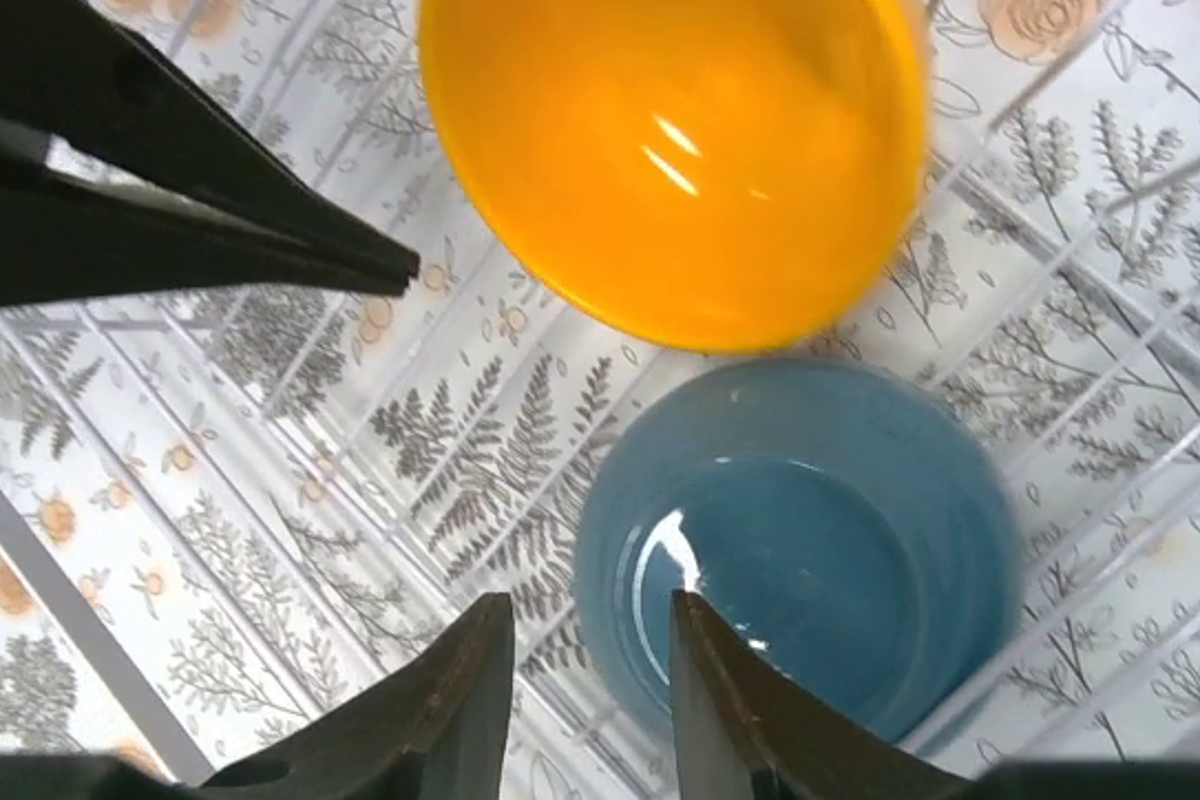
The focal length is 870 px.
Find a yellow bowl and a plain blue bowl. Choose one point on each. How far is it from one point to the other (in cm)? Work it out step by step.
Yellow bowl: at (688, 138), depth: about 20.9 cm
Plain blue bowl: at (801, 491), depth: about 19.2 cm
Difference in the image plane: about 8.8 cm
Depth difference = 20.9 - 19.2 = 1.7 cm
Straight-line distance = sqrt(difference in the image plane^2 + depth difference^2) = sqrt(8.8^2 + 1.7^2) = 9.0 cm
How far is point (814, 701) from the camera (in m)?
0.096
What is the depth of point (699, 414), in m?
0.209
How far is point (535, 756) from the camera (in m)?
0.285
